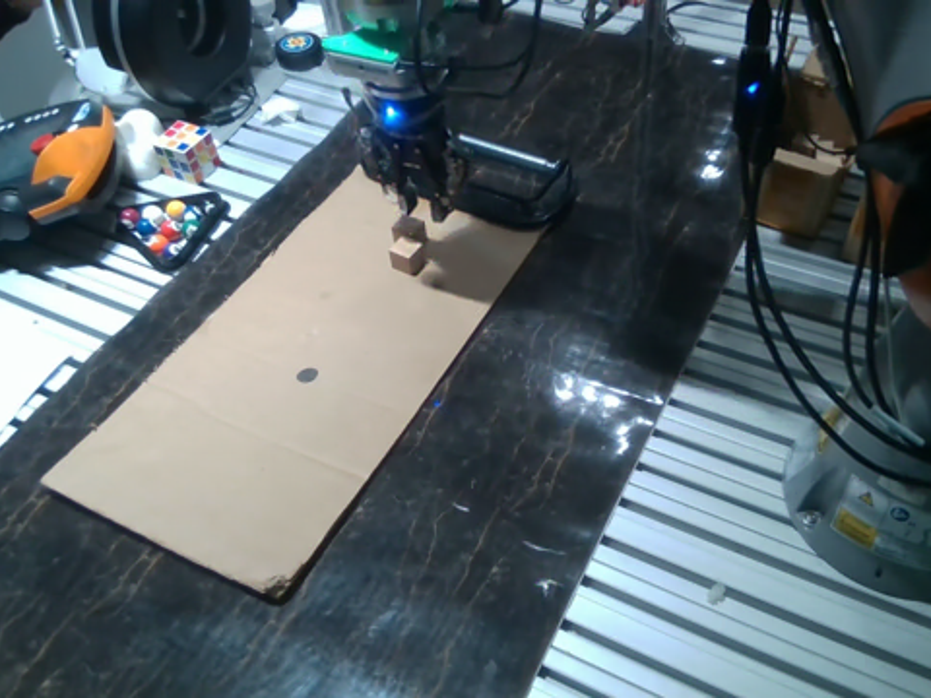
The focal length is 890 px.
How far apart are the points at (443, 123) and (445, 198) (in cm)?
9.4
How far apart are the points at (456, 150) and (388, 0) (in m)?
0.183
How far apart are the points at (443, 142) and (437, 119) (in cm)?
2.7
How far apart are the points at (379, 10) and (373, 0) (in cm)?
1.0
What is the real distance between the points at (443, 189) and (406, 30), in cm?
19.7
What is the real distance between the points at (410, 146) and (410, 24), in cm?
15.6
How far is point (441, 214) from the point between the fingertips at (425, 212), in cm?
3.2
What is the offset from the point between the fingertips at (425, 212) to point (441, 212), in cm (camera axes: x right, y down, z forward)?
2.0, 0.4, -2.5
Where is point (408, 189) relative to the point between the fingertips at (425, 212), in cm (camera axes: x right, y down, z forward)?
-1.9, -2.5, -1.2
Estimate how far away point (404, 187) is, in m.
1.009
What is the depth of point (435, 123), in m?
0.915
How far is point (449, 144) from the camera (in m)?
0.939
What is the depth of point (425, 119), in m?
0.904
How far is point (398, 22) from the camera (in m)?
0.812
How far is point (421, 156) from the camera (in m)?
0.944
